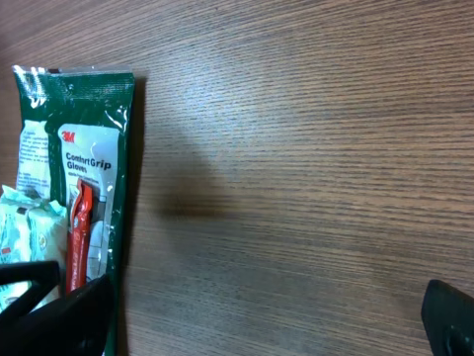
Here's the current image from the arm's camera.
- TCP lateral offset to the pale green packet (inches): 7.0 left
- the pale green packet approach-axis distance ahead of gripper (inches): 4.9
